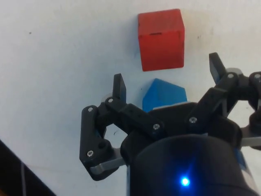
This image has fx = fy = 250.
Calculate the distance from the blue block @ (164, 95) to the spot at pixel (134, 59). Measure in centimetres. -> Best guess: 6.5cm.
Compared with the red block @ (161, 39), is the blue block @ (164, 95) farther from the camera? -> yes
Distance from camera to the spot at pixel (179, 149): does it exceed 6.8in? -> no
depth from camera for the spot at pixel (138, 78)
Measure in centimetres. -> It's roughly 36.6cm from the lens.
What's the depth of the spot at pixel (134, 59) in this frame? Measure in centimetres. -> I'd estimate 34.2cm.
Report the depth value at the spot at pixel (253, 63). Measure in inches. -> 13.4in.
